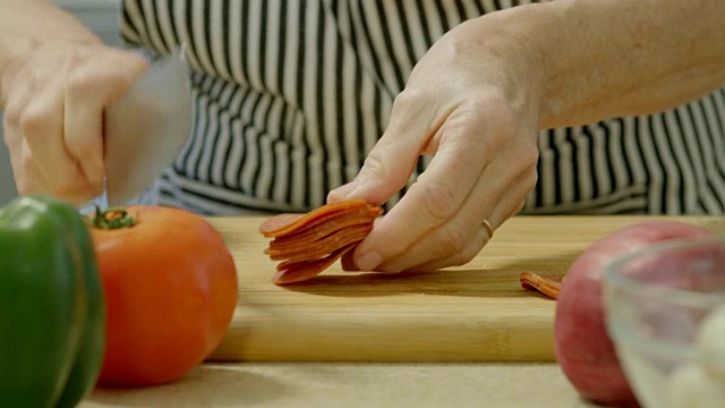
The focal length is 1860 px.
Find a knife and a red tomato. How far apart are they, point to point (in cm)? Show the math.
Knife: pixel (146, 129), depth ≈ 105.1 cm
Red tomato: pixel (162, 292), depth ≈ 82.1 cm
Offset across the image ≈ 8.8 cm
Depth offset = 105.1 − 82.1 = 23.0 cm
Distance = √(offset across the image² + depth offset²) = √(8.8² + 23.0²) = 24.6 cm
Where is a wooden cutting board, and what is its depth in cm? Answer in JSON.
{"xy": [414, 298], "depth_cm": 95.1}
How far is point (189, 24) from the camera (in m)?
1.241
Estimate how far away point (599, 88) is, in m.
1.152
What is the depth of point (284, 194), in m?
1.251
